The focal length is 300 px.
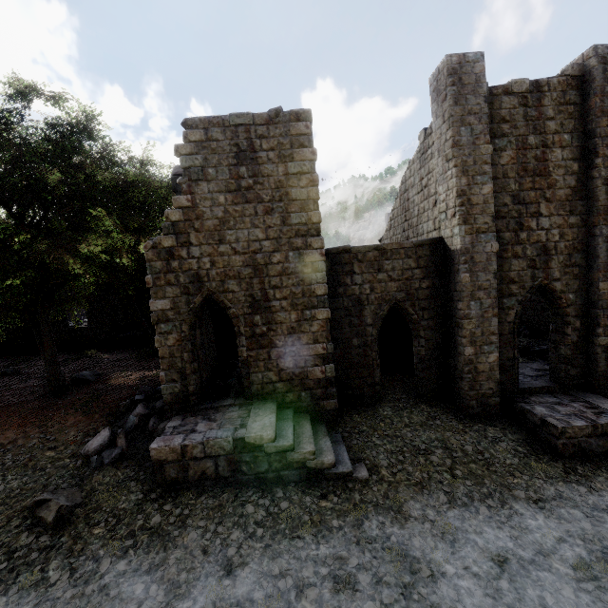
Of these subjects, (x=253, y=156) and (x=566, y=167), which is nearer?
(x=253, y=156)

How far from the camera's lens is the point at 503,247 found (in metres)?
11.1

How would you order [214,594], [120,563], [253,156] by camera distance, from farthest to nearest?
[253,156]
[120,563]
[214,594]

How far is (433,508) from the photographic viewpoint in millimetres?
7895

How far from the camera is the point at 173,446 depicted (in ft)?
27.5

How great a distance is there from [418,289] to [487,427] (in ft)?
18.0

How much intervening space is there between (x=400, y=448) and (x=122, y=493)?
8.28 metres

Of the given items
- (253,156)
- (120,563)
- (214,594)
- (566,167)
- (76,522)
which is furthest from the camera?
(566,167)

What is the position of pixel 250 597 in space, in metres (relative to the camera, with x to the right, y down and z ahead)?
(-1.07, 5.83, 6.04)

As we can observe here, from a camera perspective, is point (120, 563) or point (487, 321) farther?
point (487, 321)

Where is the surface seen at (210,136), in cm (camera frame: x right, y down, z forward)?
(-307, -551, 998)

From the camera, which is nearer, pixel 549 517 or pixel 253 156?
pixel 549 517

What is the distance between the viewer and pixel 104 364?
18109mm

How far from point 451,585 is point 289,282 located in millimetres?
8590

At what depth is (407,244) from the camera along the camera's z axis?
38.7 feet

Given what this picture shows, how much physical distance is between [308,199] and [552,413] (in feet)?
35.5

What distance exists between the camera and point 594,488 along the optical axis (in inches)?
328

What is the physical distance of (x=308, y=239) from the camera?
10.4 meters

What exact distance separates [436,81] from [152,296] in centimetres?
1257

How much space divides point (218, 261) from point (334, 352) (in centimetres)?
560

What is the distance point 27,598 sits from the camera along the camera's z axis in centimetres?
599

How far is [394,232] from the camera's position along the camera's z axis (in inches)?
702

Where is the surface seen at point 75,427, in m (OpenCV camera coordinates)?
(-8.15, 4.39, 10.84)
